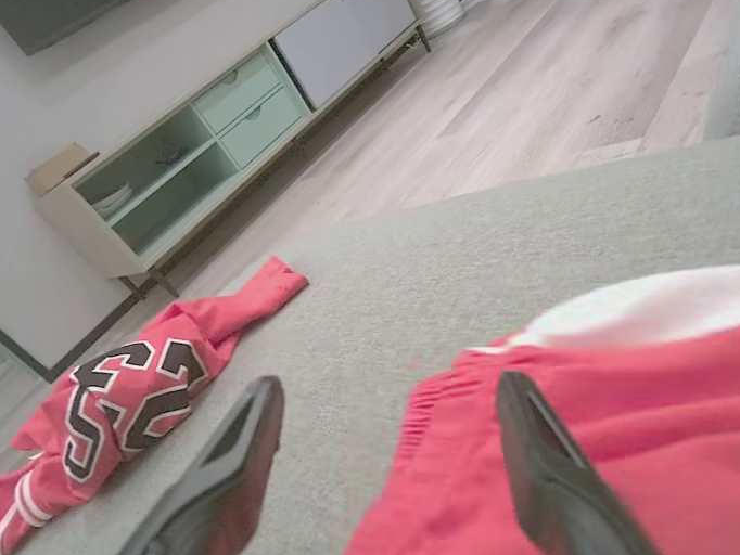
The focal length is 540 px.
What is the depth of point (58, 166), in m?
1.819
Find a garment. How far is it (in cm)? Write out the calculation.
Pixel: (118, 401)
Edge pixels: (87, 362), (154, 441)
Apparent size = sqrt((154 - 87)^2 + (441 - 362)^2) = 104 px
Actual size: about 6.3 cm
Distance = focal length * actual size / apparent size = 540 * 6.3 / 104 = 32.7 cm
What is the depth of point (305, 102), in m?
2.237
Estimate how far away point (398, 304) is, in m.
0.302
